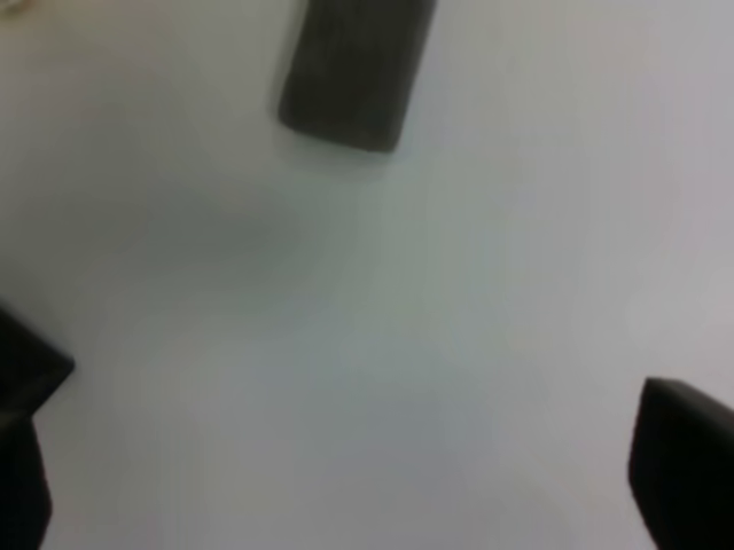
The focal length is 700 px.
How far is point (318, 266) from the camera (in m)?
0.329
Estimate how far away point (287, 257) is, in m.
0.330
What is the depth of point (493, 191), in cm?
32.2
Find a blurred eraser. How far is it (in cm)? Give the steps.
Location: (357, 69)
Opposite edges: (297, 48), (414, 79)
Apparent size = √((414 - 297)² + (79 - 48)²) = 121 px
Physical size ≈ 5.3 cm
Distance = focal length × physical size / apparent size = 700 × 5.3 / 121 = 30.7 cm
